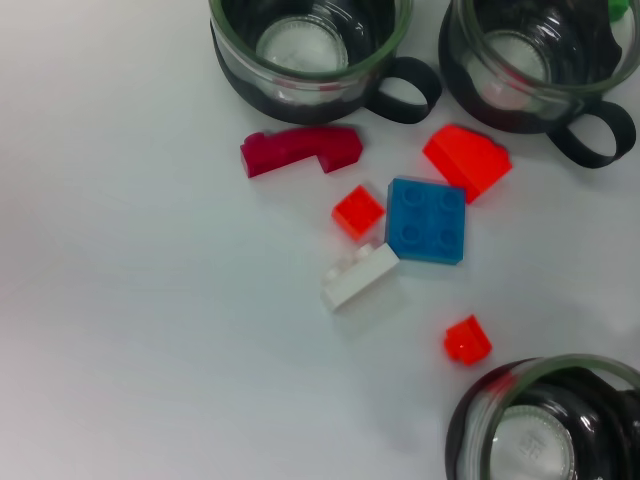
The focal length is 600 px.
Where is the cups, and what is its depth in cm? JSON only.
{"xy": [306, 45], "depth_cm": 27.4}
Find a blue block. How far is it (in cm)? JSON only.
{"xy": [427, 220], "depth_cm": 25.0}
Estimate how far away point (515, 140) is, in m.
0.28
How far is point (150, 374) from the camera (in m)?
0.23
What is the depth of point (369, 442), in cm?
23.5
